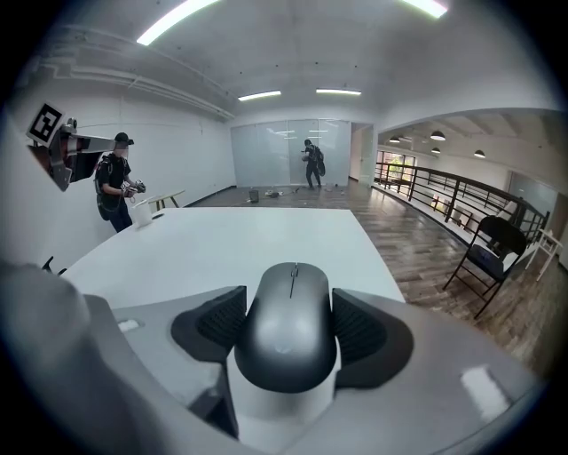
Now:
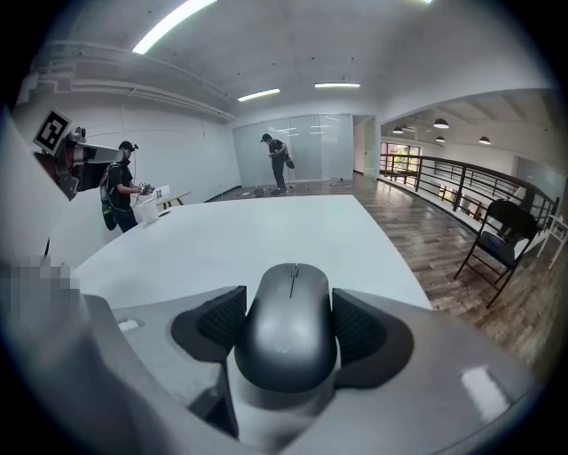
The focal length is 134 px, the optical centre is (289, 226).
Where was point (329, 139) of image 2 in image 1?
[326, 144]
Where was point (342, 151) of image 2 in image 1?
[338, 157]
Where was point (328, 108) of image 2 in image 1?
[328, 114]
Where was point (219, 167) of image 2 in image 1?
[215, 166]
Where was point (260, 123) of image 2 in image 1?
[259, 124]
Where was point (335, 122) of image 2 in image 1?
[333, 127]
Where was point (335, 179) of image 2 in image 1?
[330, 184]
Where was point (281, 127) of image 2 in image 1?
[280, 129]
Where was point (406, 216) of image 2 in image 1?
[398, 225]
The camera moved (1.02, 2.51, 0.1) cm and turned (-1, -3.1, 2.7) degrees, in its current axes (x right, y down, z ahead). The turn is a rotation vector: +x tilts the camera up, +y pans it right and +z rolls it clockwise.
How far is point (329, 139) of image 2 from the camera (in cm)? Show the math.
Match in image 1: (326, 144)
Lens distortion: too large to triangulate
Depth ~ 375.0 cm
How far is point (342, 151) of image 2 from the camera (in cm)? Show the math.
Match in image 1: (338, 157)
Lens distortion: too large to triangulate
Depth ~ 387.8 cm
